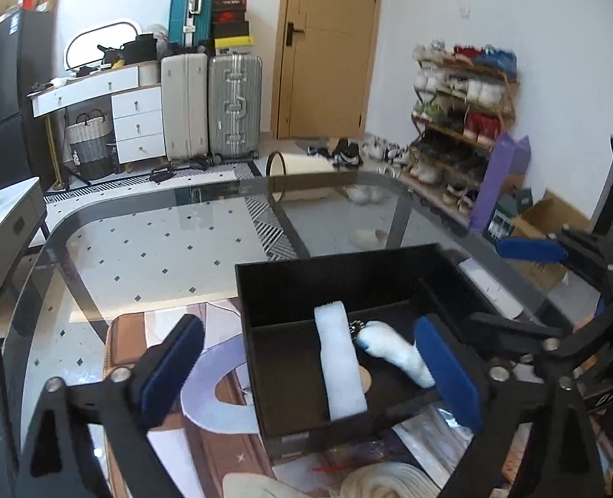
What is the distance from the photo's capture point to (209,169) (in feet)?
5.363

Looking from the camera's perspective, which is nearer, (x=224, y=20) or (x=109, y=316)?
(x=109, y=316)

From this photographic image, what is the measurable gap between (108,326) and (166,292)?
74 millimetres

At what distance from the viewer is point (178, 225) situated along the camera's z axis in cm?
36.6

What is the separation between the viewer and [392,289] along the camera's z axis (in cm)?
24.4

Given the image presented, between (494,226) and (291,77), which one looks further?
(291,77)

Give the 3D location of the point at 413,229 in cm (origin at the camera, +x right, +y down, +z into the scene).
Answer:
(16.6, -2.9, 40.3)

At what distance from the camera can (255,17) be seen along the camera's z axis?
1538 millimetres

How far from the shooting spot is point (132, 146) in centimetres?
144.7

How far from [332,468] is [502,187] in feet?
4.784

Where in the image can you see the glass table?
(156,246)

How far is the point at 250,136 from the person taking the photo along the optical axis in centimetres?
170.9

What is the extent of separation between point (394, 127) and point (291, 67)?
1.026 m

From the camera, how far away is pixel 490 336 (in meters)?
0.105

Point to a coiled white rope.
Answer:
[384,496]

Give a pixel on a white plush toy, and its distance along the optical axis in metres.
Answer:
(395, 355), 0.193 metres

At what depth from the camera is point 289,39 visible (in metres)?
1.751

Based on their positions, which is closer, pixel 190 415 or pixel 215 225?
pixel 190 415

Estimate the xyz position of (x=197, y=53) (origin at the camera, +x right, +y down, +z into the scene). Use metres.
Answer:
(-0.676, -1.183, 1.265)

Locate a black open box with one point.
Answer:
[312, 282]

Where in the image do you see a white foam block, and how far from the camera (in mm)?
(341, 364), 167 mm

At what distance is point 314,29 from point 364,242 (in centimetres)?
228.3
